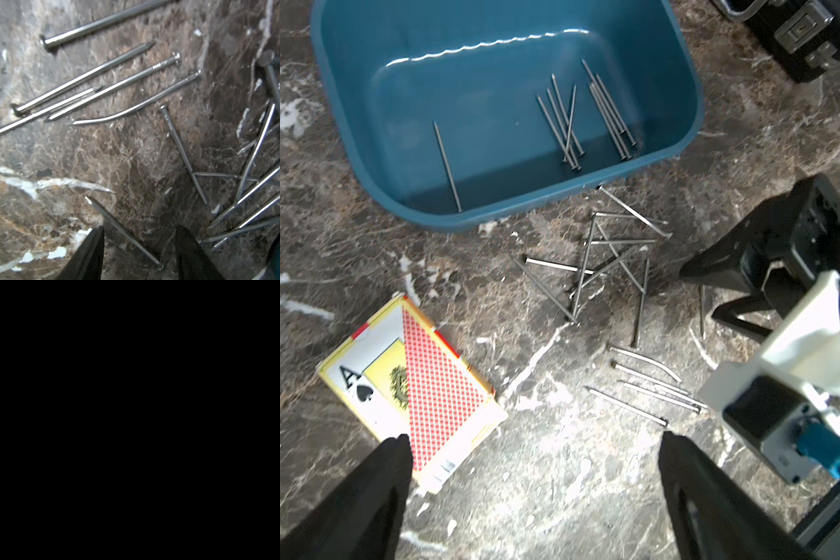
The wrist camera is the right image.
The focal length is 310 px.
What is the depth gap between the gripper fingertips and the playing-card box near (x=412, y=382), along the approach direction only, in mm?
Roughly 90 mm.
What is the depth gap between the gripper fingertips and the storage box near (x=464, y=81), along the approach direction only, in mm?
Roughly 238 mm.
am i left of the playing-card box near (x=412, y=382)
No.
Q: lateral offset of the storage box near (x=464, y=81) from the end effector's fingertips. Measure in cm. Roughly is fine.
6 cm to the left.
